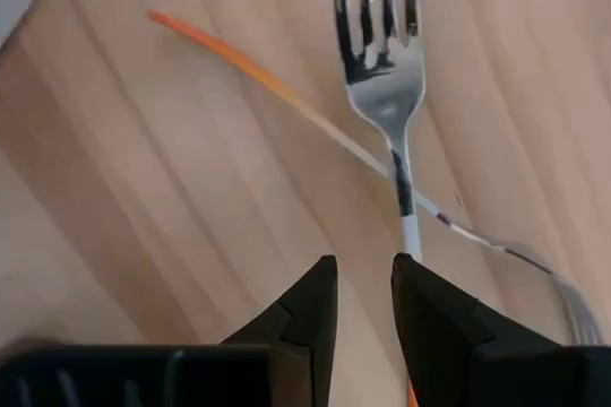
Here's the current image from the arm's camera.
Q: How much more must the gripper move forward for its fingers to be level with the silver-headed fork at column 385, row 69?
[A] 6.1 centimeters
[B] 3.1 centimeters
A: [B] 3.1 centimeters
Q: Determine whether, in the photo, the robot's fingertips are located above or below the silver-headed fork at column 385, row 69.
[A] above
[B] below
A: [B] below
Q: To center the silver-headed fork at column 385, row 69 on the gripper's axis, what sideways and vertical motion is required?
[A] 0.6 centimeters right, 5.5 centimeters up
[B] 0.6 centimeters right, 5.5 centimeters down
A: [A] 0.6 centimeters right, 5.5 centimeters up
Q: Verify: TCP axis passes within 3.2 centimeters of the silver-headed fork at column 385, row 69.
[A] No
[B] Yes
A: [A] No
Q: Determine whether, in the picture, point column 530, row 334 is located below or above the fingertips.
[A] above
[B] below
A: [B] below
